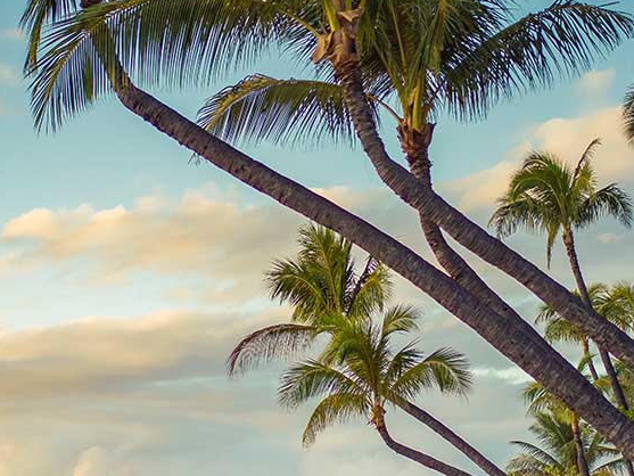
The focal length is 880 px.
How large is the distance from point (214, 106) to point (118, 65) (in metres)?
2.53

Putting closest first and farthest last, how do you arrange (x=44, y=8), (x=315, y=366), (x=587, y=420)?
(x=587, y=420) < (x=44, y=8) < (x=315, y=366)

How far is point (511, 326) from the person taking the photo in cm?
809

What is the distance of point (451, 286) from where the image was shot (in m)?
8.16

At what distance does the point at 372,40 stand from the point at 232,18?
156cm

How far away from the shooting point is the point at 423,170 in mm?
9867

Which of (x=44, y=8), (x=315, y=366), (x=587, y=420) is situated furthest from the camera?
(x=315, y=366)

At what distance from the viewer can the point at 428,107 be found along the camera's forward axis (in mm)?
10908

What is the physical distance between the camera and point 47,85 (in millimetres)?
8624

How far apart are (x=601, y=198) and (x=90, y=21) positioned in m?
13.6

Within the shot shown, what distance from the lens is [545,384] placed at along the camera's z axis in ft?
25.8

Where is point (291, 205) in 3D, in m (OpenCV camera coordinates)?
(-0.25, -0.30, 8.41)

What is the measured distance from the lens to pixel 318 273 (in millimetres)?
20102

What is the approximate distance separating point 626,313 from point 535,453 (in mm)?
9003

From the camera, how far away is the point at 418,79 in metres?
10.3

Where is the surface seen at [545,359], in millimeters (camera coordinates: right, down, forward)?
(1970, 1070, 7955)

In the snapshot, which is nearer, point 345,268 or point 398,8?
point 398,8

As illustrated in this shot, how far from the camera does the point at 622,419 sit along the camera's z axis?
25.6 feet

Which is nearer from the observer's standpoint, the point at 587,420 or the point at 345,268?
the point at 587,420

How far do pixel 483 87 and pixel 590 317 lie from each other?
3.98 m

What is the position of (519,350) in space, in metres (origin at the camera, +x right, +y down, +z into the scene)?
(1.75, 0.99, 7.97)

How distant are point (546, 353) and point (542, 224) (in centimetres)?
1089
